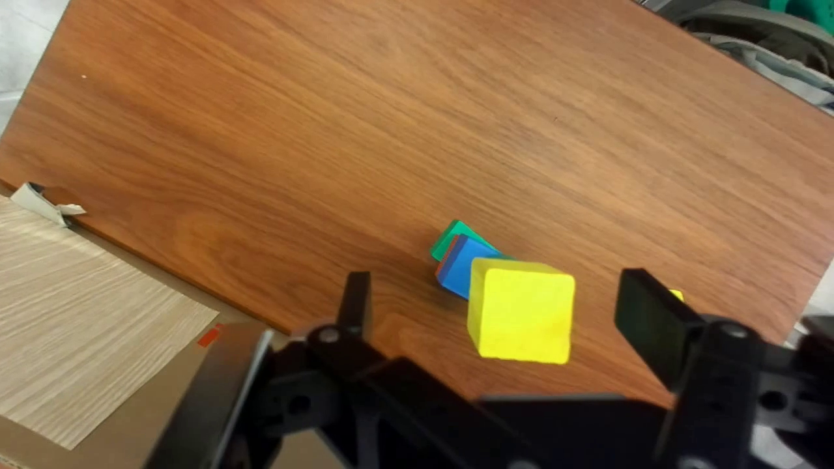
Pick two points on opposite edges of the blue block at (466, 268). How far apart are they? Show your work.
Real size ≈ 2.9 cm
Edge pixels: (454, 292), (481, 242)
Size in pixels = sqrt((481 - 454)^2 + (292 - 242)^2) = 57 px
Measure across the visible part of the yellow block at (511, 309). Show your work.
Real size ≈ 3.4 cm
Edge pixels: (468, 306), (571, 314)
Size in pixels = sqrt((571 - 468)^2 + (314 - 306)^2) = 103 px
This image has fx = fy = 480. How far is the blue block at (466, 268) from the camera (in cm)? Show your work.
Distance from the camera = focal length * real size / size in pixels = 480 * 2.9 / 57 = 24.4 cm
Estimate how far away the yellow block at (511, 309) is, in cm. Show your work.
Distance from the camera = focal length * real size / size in pixels = 480 * 3.4 / 103 = 15.8 cm
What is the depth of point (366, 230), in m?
0.365
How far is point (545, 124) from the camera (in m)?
0.362
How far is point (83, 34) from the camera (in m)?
0.350
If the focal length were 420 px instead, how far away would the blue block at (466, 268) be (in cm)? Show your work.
Distance from the camera = focal length * real size / size in pixels = 420 * 2.9 / 57 = 21.4 cm
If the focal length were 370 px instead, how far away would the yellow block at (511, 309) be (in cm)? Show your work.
Distance from the camera = focal length * real size / size in pixels = 370 * 3.4 / 103 = 12.2 cm
